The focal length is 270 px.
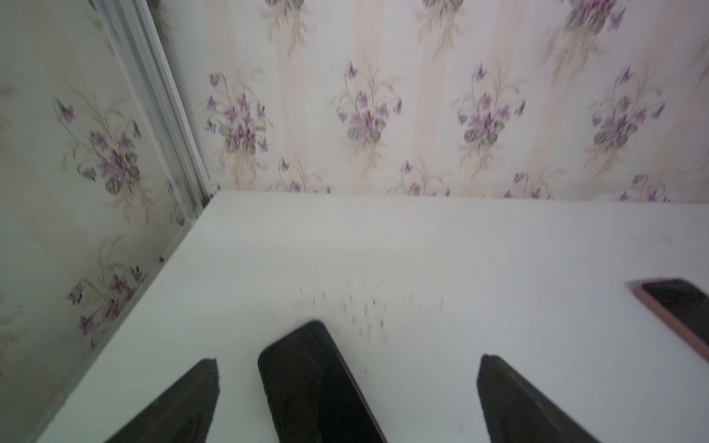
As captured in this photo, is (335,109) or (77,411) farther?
(335,109)

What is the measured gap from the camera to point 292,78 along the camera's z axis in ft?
1.444

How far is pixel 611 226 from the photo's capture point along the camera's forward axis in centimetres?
43.4

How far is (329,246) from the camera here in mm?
403

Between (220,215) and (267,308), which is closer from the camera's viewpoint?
(267,308)

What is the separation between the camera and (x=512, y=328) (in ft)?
0.993

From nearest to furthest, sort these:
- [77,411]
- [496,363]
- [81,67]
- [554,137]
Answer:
1. [496,363]
2. [77,411]
3. [81,67]
4. [554,137]

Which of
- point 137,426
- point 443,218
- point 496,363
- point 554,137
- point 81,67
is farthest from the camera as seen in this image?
point 554,137

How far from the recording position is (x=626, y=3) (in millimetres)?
397

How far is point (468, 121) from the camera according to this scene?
0.470m

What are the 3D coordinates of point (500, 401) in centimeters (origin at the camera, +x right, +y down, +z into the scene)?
(4.6, 5.3, 8.6)

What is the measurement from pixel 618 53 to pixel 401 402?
0.586 meters

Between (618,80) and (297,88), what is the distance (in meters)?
0.537

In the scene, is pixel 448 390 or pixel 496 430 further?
pixel 448 390

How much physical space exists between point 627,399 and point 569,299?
10.4 centimetres

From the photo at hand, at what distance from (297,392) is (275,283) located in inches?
5.43

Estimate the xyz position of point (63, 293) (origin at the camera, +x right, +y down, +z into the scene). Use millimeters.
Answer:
(-312, 72, 283)

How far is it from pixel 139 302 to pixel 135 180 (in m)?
0.160

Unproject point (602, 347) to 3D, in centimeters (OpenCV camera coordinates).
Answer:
(26.0, 12.4, 28.6)

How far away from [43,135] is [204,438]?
0.349 m

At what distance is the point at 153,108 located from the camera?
39.3cm

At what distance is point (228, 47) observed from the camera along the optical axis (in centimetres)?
42.0

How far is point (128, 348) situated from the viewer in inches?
11.39
